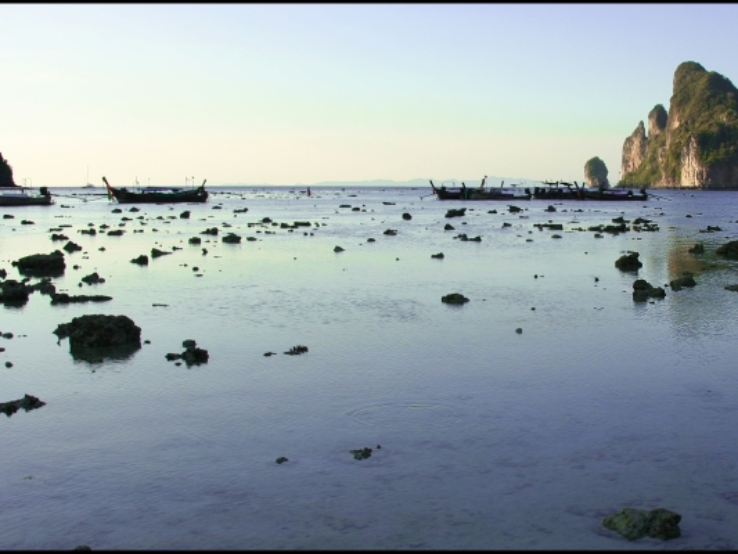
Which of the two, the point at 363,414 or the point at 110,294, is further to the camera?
the point at 110,294

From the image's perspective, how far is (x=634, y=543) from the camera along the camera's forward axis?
29.0ft

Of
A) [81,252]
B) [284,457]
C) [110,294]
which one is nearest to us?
[284,457]

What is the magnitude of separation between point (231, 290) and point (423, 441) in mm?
17413

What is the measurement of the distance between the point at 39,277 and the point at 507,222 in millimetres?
51828

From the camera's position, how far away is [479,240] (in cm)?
5176

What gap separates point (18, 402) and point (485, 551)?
9.02 m

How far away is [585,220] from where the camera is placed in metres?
80.7

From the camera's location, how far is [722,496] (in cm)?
1009

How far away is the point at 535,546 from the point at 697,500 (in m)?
2.55

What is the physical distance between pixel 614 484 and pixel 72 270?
2895 centimetres

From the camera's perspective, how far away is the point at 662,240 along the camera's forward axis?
54.6m

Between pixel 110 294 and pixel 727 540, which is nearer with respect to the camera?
pixel 727 540

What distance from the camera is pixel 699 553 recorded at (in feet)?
28.4

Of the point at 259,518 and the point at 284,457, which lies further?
the point at 284,457

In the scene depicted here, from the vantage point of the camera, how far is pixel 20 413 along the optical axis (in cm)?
1337

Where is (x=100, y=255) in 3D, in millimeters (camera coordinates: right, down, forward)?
(-13991, -1118, 40888)

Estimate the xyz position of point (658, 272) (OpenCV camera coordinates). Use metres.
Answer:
(12.47, -0.21, 34.80)

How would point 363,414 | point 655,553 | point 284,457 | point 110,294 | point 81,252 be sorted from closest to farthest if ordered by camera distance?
point 655,553 < point 284,457 < point 363,414 < point 110,294 < point 81,252

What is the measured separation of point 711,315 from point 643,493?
14886mm

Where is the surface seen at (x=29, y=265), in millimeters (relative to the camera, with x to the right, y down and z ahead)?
(-14601, -507, 33671)

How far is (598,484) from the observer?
10446 millimetres

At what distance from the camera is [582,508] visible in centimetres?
969
